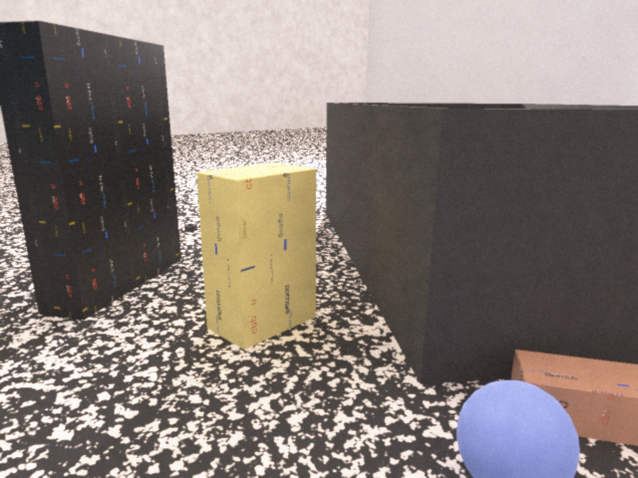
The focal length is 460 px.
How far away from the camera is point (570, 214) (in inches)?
14.01

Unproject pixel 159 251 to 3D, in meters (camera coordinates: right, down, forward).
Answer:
(-0.213, 0.017, 0.619)

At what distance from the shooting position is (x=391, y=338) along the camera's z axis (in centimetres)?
45.9

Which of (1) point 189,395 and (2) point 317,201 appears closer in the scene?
(1) point 189,395

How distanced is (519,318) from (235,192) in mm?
256

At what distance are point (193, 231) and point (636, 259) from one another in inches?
25.73

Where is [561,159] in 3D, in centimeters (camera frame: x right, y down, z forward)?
(17.9, -5.8, 34.2)

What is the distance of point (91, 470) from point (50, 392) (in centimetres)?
10.7

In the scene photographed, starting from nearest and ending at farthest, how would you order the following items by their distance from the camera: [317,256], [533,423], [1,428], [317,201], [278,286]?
1. [533,423]
2. [1,428]
3. [278,286]
4. [317,256]
5. [317,201]

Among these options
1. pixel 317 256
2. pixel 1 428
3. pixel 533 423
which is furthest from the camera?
pixel 317 256

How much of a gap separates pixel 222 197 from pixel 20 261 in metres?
0.436

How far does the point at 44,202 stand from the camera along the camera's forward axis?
18.11 inches

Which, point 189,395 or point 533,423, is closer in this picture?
point 533,423

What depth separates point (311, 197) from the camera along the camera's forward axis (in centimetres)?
45.9

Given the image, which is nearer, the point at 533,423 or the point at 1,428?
the point at 533,423

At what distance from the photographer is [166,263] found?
25.20 inches

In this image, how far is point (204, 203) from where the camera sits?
0.430 m

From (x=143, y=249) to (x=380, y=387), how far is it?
35.6cm

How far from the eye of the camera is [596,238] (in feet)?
1.196

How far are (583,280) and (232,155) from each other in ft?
5.532

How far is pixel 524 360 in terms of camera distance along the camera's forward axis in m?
0.349

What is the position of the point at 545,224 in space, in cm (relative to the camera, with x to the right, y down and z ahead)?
(17.4, -1.1, 35.6)

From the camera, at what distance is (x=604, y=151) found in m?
0.344
